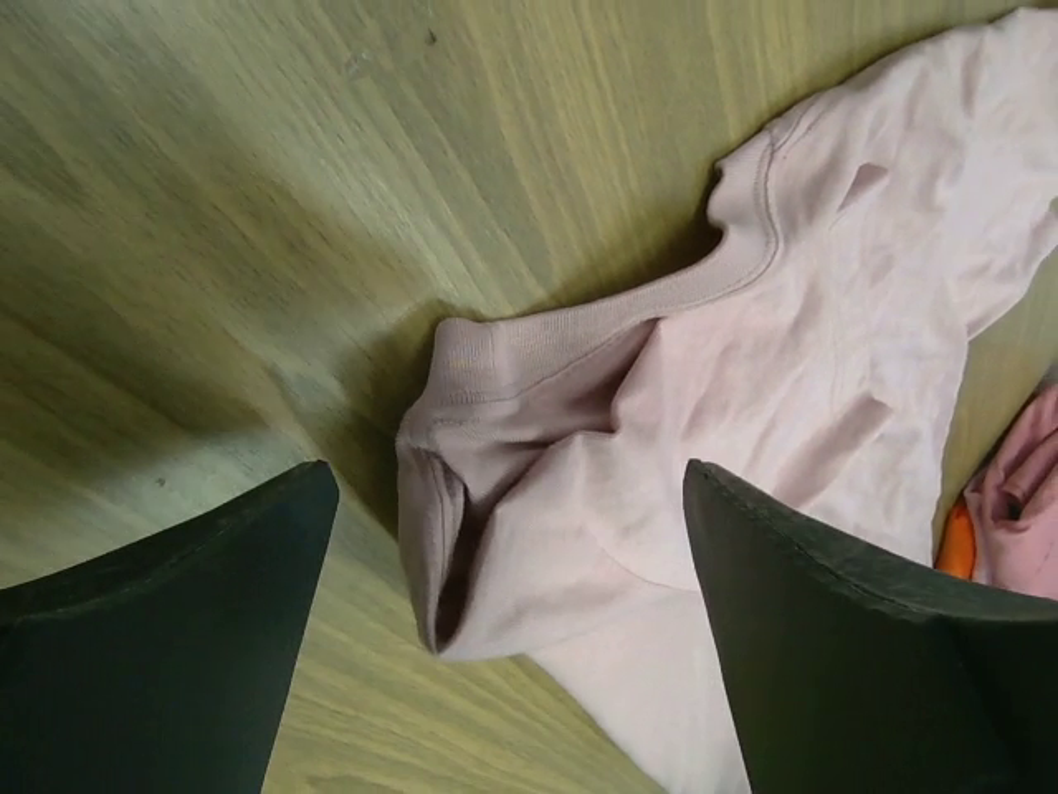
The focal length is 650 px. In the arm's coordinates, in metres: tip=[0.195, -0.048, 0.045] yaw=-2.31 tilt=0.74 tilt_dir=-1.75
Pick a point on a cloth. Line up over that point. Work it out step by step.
Cloth: pixel (886, 219)
Going straight down, the gripper lands at: (425, 410)
Error right in the image: about 0.221 m
Error up in the image: about 0.019 m
Image right, in the arm's axes = (cos(yaw), sin(yaw)) = (cos(-2.31), sin(-2.31)) = (-0.674, -0.739)
Image up, in the arm's axes = (-sin(yaw), cos(yaw)) = (0.739, -0.674)
Move = error right * image right + error up * image up = 0.221 * (-0.674, -0.739) + 0.019 * (0.739, -0.674) = (-0.135, -0.176) m
New position = tip + move = (0.195, -0.048) + (-0.135, -0.176) = (0.060, -0.224) m
Distance to move = sqrt((-0.135)^2 + (-0.176)^2) = 0.222 m
Already lined up (within 0.02 m)? 0.222 >= 0.02, so no
